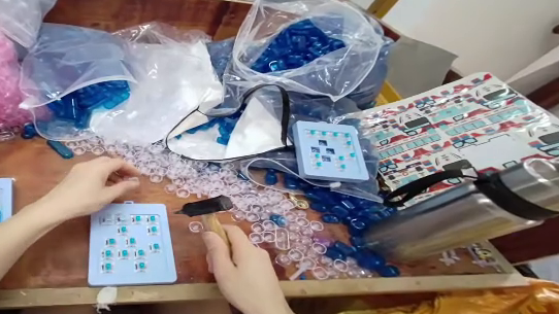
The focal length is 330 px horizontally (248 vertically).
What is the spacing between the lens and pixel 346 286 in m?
0.47

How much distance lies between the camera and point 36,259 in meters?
0.31

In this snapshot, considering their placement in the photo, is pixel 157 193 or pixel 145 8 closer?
pixel 157 193

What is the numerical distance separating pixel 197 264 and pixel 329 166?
0.917ft

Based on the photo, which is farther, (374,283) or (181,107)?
(181,107)

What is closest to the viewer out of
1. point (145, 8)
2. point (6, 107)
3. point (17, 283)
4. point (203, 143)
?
point (17, 283)

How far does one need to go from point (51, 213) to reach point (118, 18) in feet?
2.02

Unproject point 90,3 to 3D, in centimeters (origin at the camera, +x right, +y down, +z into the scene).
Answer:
(-36.7, -42.4, 58.4)

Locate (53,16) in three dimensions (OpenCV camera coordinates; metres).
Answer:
(-0.444, -0.392, 0.562)

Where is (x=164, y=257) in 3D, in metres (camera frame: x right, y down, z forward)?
(-0.127, 0.156, 0.362)

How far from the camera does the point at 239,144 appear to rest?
554 millimetres

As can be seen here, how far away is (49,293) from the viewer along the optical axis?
282 millimetres

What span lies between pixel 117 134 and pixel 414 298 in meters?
0.56

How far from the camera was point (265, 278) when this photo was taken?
32.5 centimetres

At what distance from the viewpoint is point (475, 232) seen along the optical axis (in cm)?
47.2

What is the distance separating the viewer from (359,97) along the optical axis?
26.84 inches

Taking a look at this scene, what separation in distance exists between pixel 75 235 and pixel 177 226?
134mm

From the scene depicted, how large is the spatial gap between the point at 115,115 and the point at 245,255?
1.115 ft

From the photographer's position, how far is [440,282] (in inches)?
21.65

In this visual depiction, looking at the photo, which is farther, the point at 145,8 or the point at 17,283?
the point at 145,8

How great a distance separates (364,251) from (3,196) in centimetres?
49.8

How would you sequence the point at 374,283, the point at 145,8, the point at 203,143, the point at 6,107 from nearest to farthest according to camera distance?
1. the point at 6,107
2. the point at 374,283
3. the point at 203,143
4. the point at 145,8

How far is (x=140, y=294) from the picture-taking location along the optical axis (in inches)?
12.94
